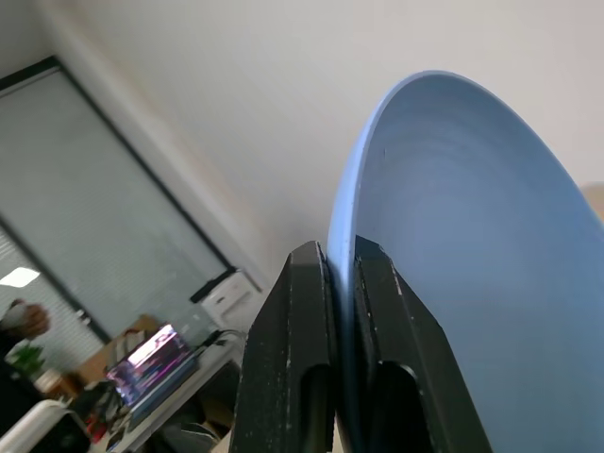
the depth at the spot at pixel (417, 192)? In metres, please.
0.145 m.
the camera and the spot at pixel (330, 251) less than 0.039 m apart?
No.
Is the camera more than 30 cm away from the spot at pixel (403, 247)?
No.
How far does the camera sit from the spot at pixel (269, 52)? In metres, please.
0.860 m.
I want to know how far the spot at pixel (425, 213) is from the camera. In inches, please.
5.8 in.
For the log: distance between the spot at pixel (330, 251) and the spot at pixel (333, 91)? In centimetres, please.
79.0 cm.
